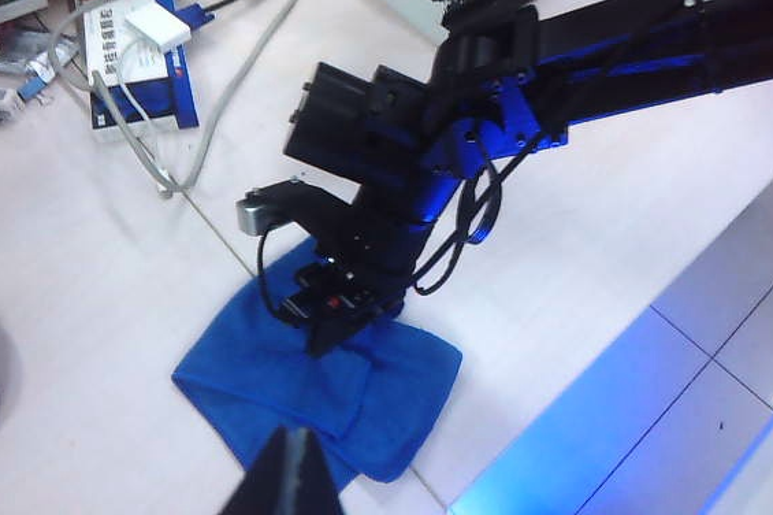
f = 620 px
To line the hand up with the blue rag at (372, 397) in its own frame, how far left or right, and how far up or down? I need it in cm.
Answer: It's 2.0 cm to the right and 28.5 cm down.
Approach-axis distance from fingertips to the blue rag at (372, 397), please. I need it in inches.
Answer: 10.6 in forward.
